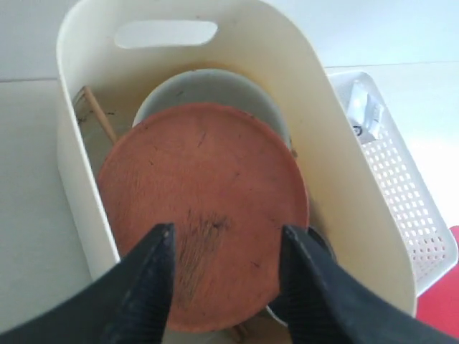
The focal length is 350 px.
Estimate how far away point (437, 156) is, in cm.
55.1
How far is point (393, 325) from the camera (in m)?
0.065
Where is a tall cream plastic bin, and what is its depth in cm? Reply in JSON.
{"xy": [257, 44], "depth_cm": 27.7}
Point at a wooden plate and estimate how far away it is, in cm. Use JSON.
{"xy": [206, 168], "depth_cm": 24.1}
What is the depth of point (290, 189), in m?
0.238
